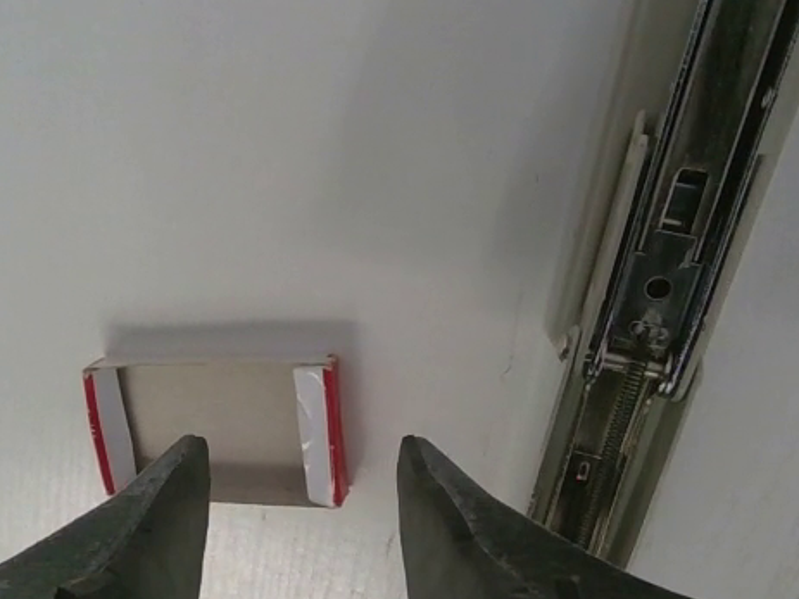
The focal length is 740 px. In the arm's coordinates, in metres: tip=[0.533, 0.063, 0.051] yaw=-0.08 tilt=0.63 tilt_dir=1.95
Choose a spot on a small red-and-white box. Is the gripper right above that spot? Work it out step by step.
Small red-and-white box: pixel (259, 404)
Spot straight below the gripper: (348, 389)
Offset right in the image ≈ -0.024 m
Offset up in the image ≈ -0.008 m
Image right, in the arm's axes = (cos(yaw), sin(yaw)) = (cos(-0.08), sin(-0.08)) = (0.997, -0.080)
Image up, in the arm's axes = (-sin(yaw), cos(yaw)) = (0.080, 0.997)
Move = offset right × image right + offset up × image up = -0.024 × (0.997, -0.080) + (-0.008) × (0.080, 0.997) = (-0.025, -0.006) m
Goal = tip + move = (0.533, 0.063) + (-0.025, -0.006) = (0.508, 0.057) m
Length of the move = √((-0.025)² + (-0.006)²) = 0.026 m
Lined up (within 0.02 m)? 0.026 ≥ 0.02, so no
